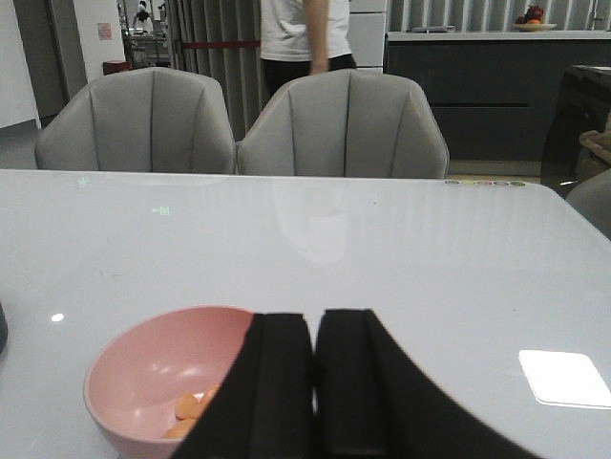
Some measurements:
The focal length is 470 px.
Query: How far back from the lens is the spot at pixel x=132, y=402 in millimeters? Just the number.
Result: 338
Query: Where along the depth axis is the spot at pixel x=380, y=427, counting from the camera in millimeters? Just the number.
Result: 77
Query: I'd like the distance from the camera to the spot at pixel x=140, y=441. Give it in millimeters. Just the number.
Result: 257
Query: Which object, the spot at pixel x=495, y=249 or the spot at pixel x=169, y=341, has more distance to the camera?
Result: spot at pixel x=495, y=249
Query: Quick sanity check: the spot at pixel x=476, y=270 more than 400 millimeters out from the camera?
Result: Yes
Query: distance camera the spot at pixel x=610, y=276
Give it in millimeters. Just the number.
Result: 533
